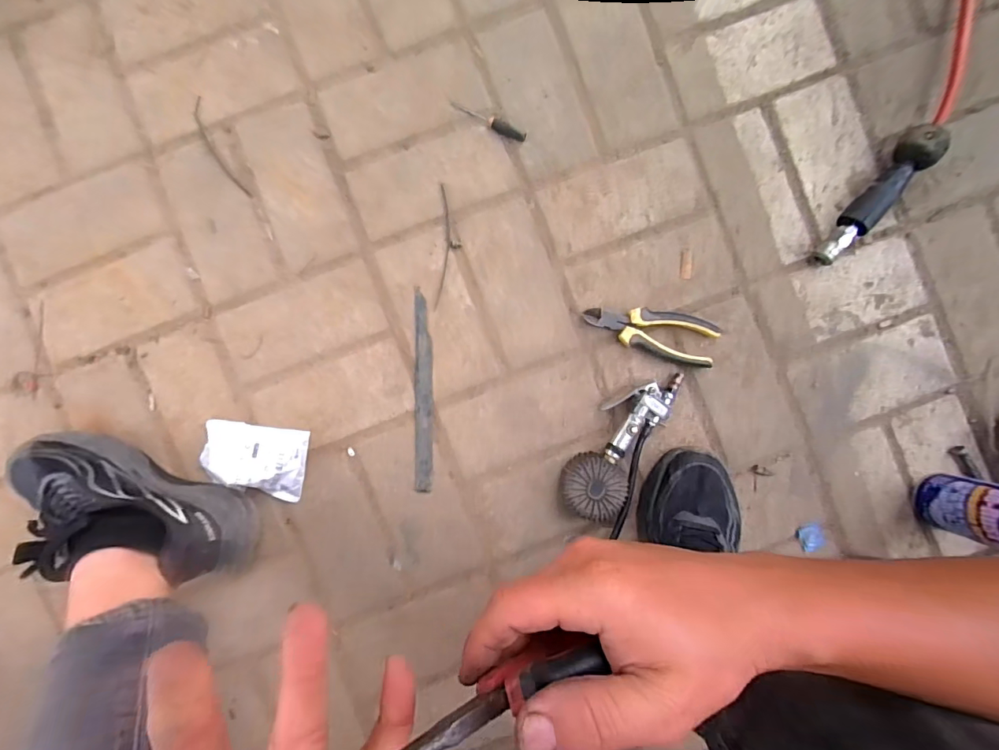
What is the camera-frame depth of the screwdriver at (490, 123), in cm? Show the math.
Edge pixels: (455, 102), (523, 142)
True size across the line of sight: about 9.2 cm
Size in pixels = sqrt((523 - 455)^2 + (142 - 102)^2) = 79 px
Focal length: about 460 px
Depth = focal length * true size / size in pixels = 460 * 9.2 / 79 = 53.6 cm
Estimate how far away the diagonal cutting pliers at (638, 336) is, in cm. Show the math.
Edge pixels: (581, 316), (713, 360)
True size across the line of sight: about 15.9 cm
Size in pixels = sqrt((713 - 581)^2 + (360 - 316)^2) = 139 px
Depth = focal length * true size / size in pixels = 460 * 15.9 / 139 = 52.6 cm
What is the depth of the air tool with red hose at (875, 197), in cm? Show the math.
Edge pixels: (943, 126), (813, 259)
True size across the line of sight: about 20.7 cm
Size in pixels = sqrt((943 - 813)^2 + (259 - 126)^2) = 186 px
Depth = focal length * true size / size in pixels = 460 * 20.7 / 186 = 51.2 cm
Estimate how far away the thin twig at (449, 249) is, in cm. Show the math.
Edge pixels: (441, 183), (436, 311)
True size across the line of sight: about 15.0 cm
Size in pixels = sqrt((441 - 436)^2 + (311 - 183)^2) = 128 px
Depth = focal length * true size / size in pixels = 460 * 15.0 / 128 = 53.9 cm
